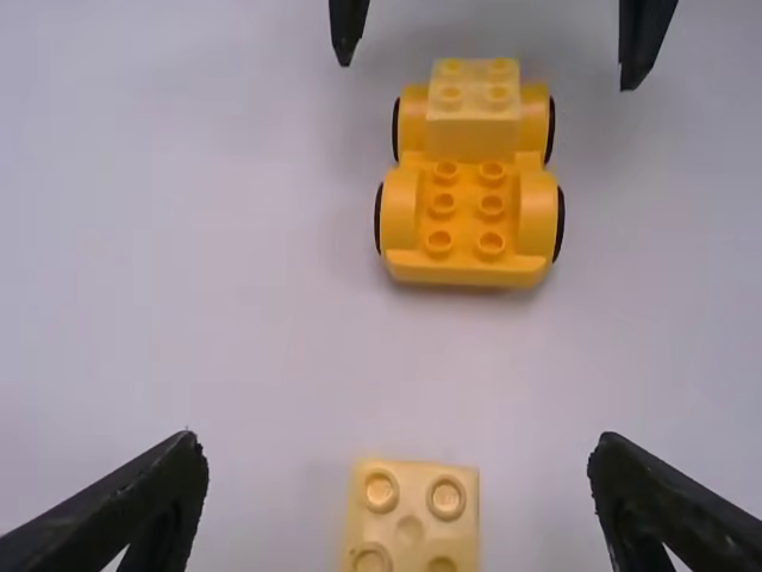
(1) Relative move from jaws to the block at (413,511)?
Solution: 0.5 cm to the right, 2.4 cm down and 0.7 cm forward
